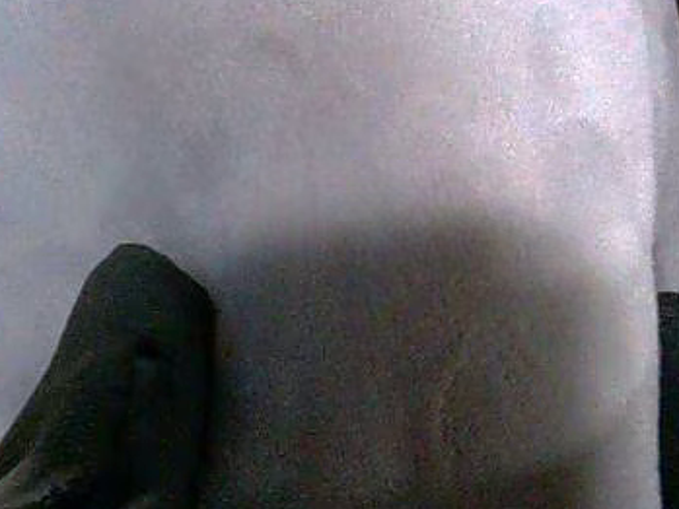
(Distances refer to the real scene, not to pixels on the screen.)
distance from the spot at (14, 265) to the spot at (183, 457) is roughly 4 cm
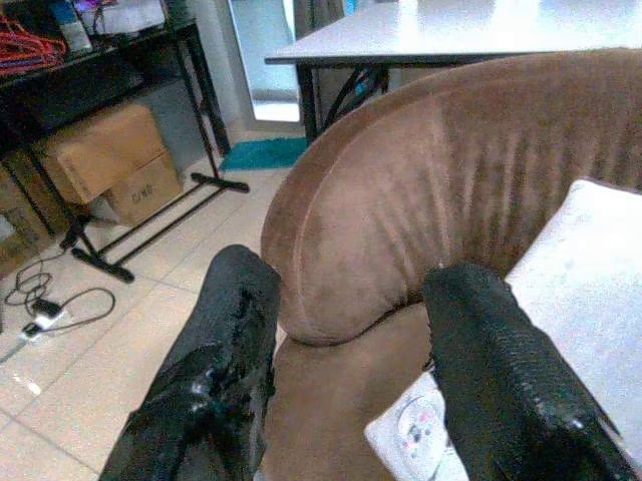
distance from the spot at (24, 72) to the spot at (391, 321) is roughly 127 cm
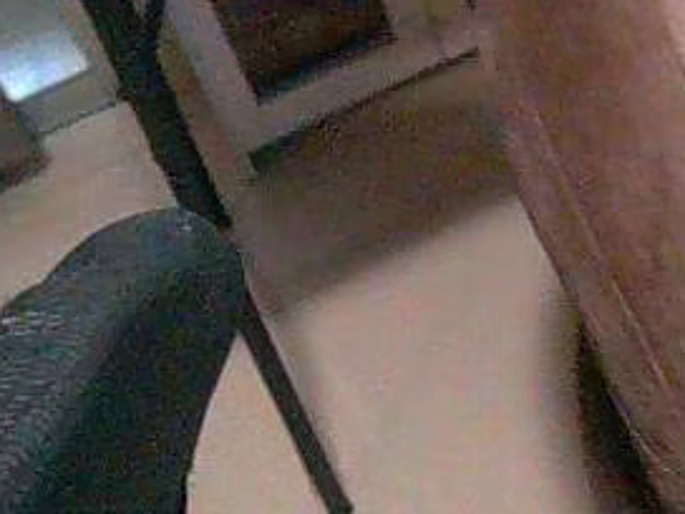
distance from the spot at (86, 341) to the spot at (119, 275) is roughly 1 cm
